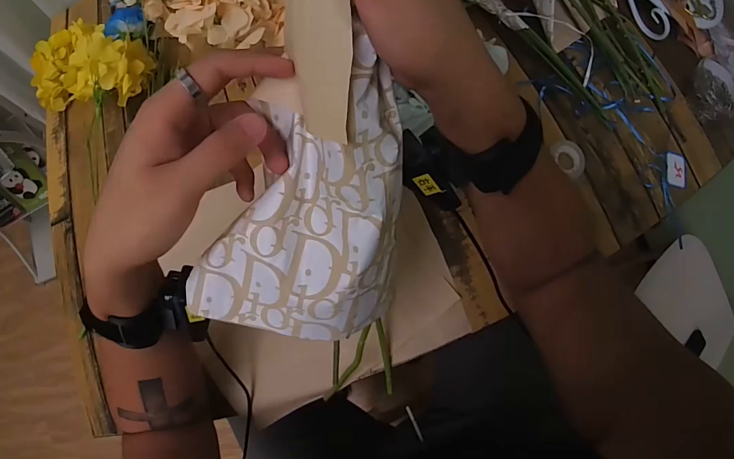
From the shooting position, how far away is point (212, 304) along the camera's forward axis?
270mm

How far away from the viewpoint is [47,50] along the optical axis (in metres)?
0.491

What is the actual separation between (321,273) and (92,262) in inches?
5.71

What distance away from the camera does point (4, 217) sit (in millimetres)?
979

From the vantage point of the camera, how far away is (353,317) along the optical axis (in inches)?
11.17

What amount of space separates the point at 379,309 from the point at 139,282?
17.1 centimetres

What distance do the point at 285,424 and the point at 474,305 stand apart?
331mm

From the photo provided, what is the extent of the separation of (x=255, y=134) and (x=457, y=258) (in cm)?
29.6

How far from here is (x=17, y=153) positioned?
2.870 ft

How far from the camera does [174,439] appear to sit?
32.5 cm

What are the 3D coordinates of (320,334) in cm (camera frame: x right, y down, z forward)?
(-3.1, 7.4, 28.5)

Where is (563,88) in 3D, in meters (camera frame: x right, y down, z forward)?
(0.265, -0.171, 0.483)

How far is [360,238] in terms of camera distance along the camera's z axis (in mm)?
246

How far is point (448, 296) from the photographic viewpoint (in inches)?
17.43

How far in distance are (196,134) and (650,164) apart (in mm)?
522

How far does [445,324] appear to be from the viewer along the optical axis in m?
0.438

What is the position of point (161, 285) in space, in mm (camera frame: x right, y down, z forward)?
(-149, 46, 280)
